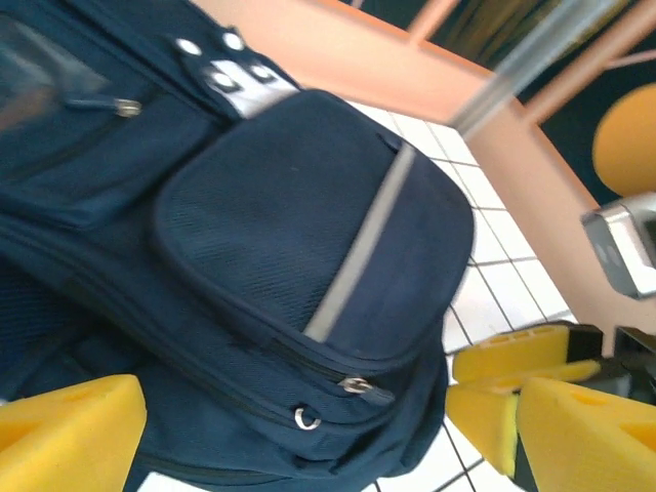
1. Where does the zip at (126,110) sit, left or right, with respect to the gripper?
Left.
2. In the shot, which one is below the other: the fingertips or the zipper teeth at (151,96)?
The fingertips.
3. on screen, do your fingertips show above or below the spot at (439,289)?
Below.
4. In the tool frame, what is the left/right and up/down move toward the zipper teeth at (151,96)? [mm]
115 millimeters left; 45 millimeters up.
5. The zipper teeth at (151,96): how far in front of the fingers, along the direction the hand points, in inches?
Roughly 8.1 inches.
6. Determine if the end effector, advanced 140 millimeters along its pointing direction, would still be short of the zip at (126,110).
Yes.
